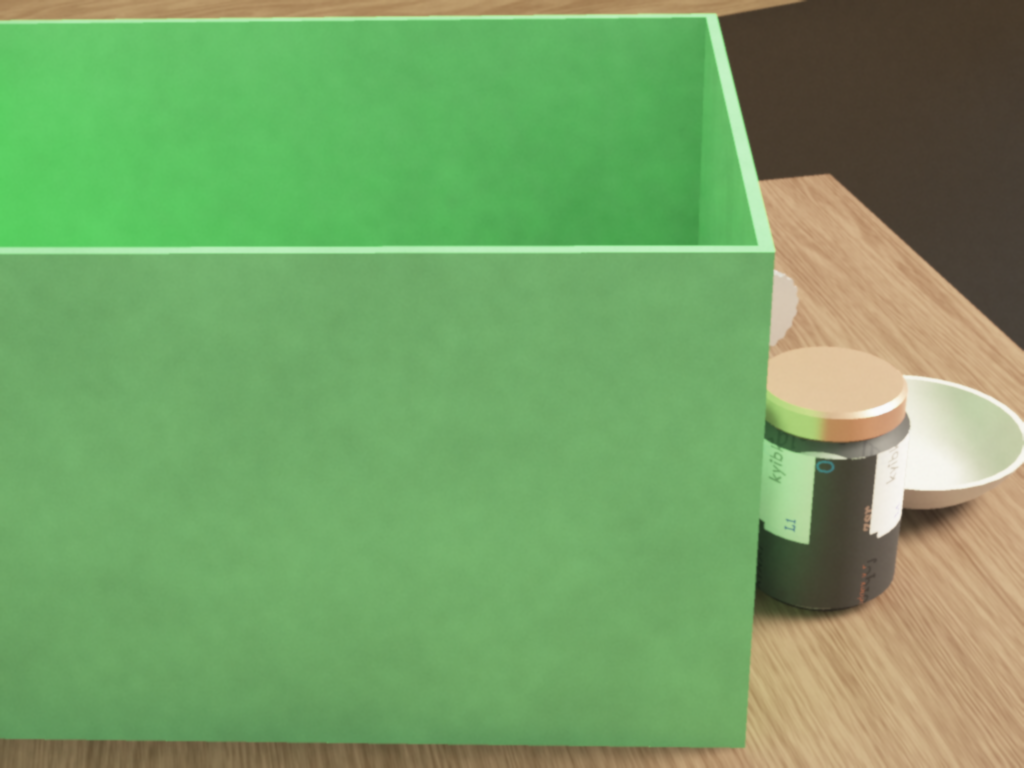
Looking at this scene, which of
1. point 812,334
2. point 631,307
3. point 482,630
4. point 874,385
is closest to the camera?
point 631,307

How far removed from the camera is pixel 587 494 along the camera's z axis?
0.603 m

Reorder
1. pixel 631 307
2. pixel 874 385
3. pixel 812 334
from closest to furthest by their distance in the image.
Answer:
pixel 631 307
pixel 874 385
pixel 812 334

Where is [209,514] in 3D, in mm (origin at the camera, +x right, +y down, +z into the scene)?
(-115, 50, 615)

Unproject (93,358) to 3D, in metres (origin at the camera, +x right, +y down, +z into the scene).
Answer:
(-0.152, -0.009, 0.585)

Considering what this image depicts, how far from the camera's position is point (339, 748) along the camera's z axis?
66.2cm

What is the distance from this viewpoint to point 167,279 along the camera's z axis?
1.865 feet

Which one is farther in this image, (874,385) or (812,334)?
(812,334)

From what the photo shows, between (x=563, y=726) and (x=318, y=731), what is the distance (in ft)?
0.331

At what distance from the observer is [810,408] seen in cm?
69.1

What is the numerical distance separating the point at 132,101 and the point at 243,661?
1.116 ft

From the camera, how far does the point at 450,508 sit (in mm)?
609

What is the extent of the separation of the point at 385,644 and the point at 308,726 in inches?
2.14

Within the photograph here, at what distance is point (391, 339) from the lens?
0.576 meters

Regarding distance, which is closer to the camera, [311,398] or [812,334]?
[311,398]

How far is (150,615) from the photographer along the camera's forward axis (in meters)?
0.639

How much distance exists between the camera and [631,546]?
0.613m

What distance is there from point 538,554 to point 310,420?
0.102 meters

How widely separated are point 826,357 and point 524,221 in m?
0.208

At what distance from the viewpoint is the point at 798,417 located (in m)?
0.692

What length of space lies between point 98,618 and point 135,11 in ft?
11.475

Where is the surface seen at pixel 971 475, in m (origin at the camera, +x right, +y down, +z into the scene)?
(0.236, 0.047, 0.829)

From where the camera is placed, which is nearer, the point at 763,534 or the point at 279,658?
the point at 279,658
